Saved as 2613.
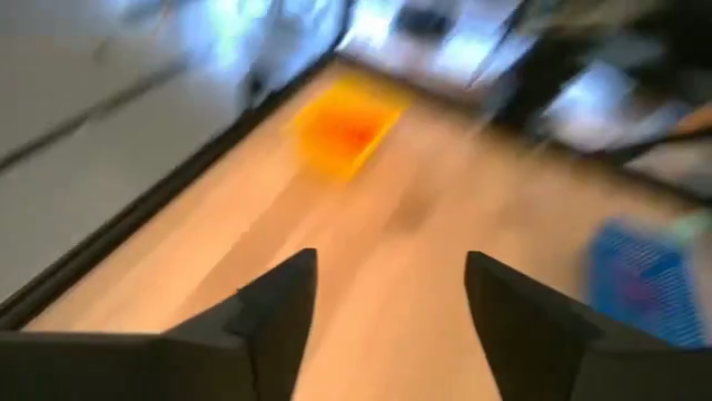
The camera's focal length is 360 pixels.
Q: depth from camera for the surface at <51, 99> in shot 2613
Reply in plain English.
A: The depth is 1844 millimetres.
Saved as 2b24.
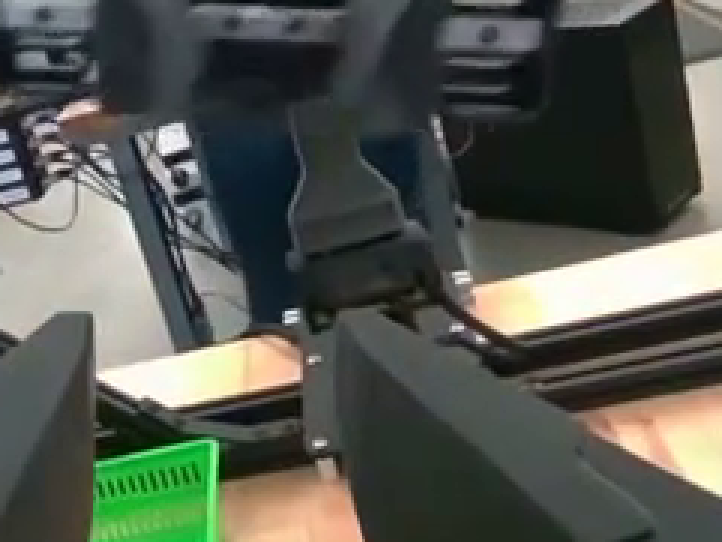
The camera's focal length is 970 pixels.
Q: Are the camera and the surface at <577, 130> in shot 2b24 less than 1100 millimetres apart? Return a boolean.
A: false
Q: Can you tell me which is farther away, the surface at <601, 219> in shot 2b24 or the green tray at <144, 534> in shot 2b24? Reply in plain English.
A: That would be the surface at <601, 219> in shot 2b24.
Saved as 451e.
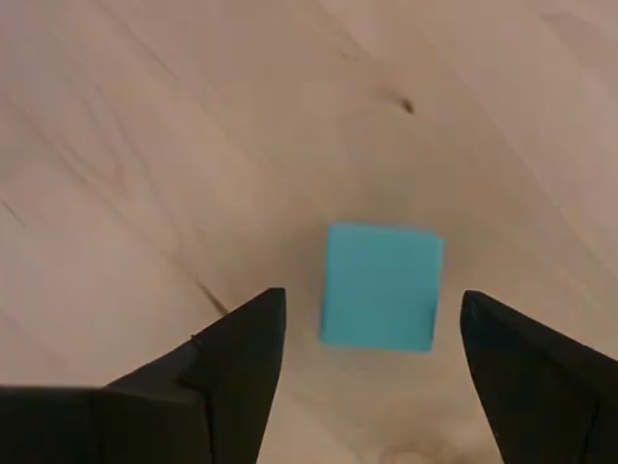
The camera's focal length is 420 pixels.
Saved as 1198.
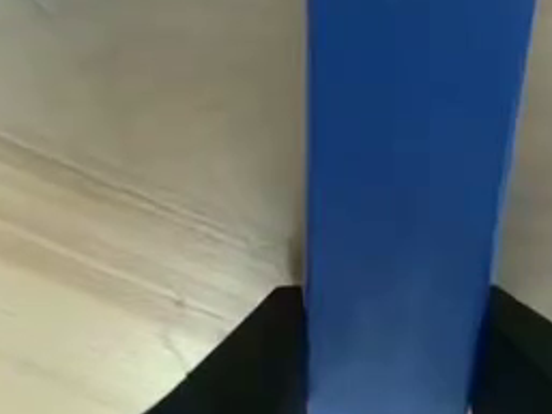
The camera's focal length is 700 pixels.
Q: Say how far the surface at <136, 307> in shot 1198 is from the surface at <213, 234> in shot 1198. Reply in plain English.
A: Straight line: 21 millimetres.
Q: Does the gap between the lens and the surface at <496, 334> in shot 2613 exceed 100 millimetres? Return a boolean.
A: false
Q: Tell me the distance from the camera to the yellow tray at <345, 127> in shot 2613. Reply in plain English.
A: Roughly 544 millimetres from the viewpoint.
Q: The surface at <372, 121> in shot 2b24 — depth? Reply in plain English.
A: The surface at <372, 121> in shot 2b24 sits about 308 millimetres away.
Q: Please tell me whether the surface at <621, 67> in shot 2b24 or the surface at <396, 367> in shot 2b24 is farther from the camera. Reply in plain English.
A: The surface at <621, 67> in shot 2b24 is further.
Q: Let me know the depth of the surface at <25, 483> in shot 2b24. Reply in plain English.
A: The surface at <25, 483> in shot 2b24 sits about 64 millimetres away.
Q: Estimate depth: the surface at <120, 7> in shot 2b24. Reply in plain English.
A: About 285 millimetres from the camera.
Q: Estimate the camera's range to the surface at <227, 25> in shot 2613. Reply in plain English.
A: Estimated at 2617 millimetres.
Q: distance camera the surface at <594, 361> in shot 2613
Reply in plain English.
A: The depth is 55 millimetres.
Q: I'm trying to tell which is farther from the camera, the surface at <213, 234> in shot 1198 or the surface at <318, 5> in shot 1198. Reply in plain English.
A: The surface at <213, 234> in shot 1198, I'd say.
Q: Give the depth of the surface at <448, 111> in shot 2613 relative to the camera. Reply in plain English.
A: The depth is 682 millimetres.
